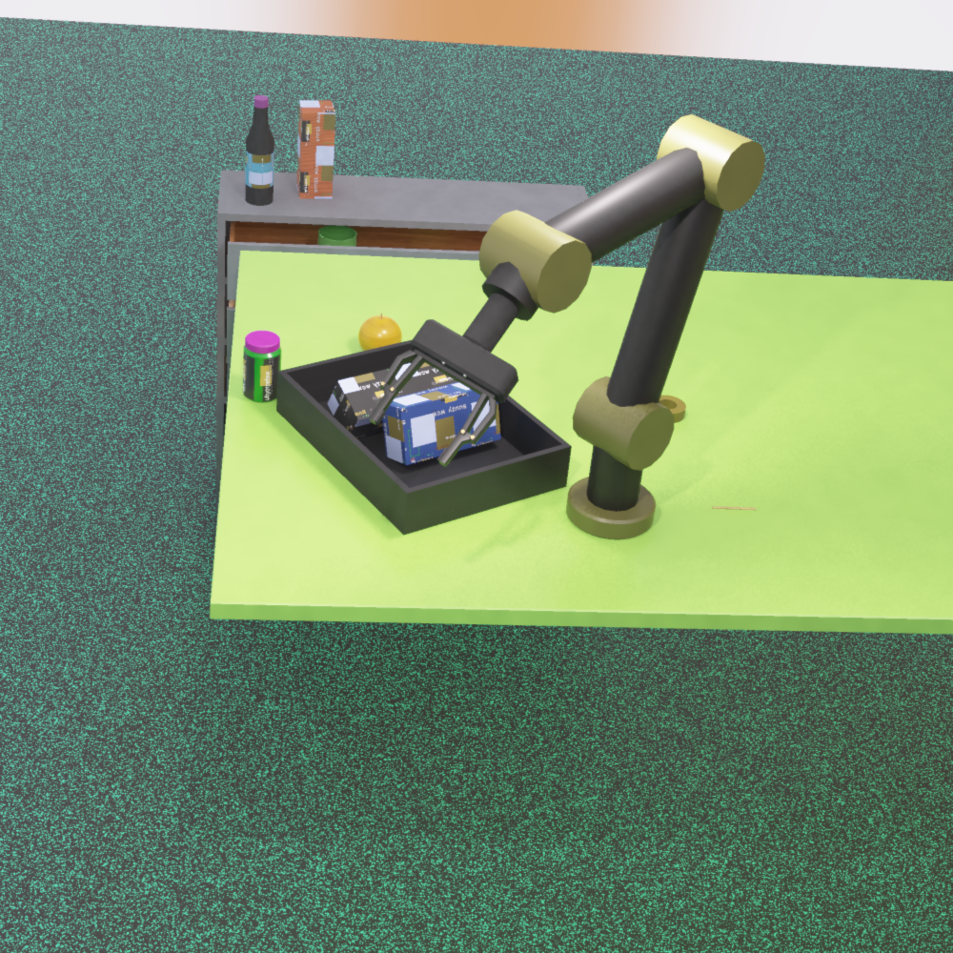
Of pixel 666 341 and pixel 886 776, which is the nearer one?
pixel 666 341

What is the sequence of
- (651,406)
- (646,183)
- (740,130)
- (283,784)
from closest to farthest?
(646,183)
(651,406)
(283,784)
(740,130)

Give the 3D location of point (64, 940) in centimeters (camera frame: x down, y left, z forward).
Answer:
(79.3, 70.5, 300.9)

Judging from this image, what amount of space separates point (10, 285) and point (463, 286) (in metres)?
2.14

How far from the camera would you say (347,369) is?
291.1cm

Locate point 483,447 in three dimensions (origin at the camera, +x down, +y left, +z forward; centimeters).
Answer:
(-4.7, -1.2, 283.6)

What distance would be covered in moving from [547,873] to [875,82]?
4761mm

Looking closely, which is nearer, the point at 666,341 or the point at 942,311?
the point at 666,341

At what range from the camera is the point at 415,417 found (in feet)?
8.95

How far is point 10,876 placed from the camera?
3121mm

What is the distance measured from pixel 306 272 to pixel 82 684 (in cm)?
97.4

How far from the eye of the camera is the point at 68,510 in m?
4.09

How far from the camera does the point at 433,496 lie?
2.60 meters

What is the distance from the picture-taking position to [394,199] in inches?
151.94

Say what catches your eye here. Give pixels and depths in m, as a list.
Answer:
- jar [261, 366]: 2.857 m

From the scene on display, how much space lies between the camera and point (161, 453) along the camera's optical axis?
433.3 cm

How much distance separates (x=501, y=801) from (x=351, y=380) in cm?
101.0

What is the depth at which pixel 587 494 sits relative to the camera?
2.68m
